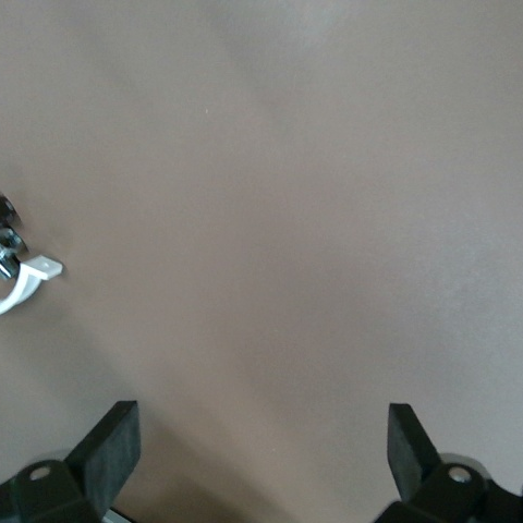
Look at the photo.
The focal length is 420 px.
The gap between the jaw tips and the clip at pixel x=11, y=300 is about 35 centimeters.
